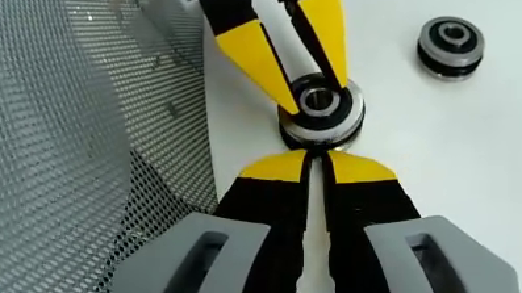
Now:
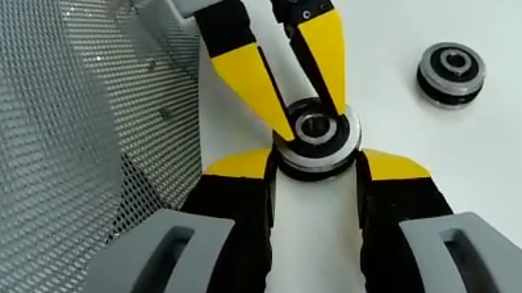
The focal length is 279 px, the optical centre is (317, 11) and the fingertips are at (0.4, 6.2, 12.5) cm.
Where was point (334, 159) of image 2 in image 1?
[338, 131]
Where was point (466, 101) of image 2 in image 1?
[467, 73]
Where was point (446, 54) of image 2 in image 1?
[444, 27]
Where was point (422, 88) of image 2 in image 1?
[423, 61]
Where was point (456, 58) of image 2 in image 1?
[455, 31]
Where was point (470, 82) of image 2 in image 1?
[469, 53]
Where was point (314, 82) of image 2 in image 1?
[316, 57]
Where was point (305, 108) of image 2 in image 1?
[309, 83]
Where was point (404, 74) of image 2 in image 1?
[404, 47]
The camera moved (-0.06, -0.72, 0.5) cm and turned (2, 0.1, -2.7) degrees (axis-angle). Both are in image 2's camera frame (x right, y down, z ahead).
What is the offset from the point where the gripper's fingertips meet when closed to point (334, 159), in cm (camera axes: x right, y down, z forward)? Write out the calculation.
Match in image 1: (338, 131)
Lens distortion: too large to triangulate
Depth by eye ≈ 10.8 cm
Right of the camera ≈ 0.8 cm
Down from the camera ≈ 6.4 cm
Offset = (right, down, depth) - fingertips = (0.8, 6.4, 10.8) - (0.4, 6.2, 12.5) = (0.4, 0.2, -1.7) cm
Is that point where the fingertips would close? yes
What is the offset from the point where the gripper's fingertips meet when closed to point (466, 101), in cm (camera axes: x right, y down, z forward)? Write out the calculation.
Match in image 1: (467, 73)
Lens distortion: too large to triangulate
Depth by eye ≈ 13.8 cm
Right of the camera ≈ 8.6 cm
Down from the camera ≈ 5.2 cm
Offset = (right, down, depth) - fingertips = (8.6, 5.2, 13.8) - (0.4, 6.2, 12.5) = (8.2, -1.0, 1.3) cm
Is that point where the fingertips would close? no
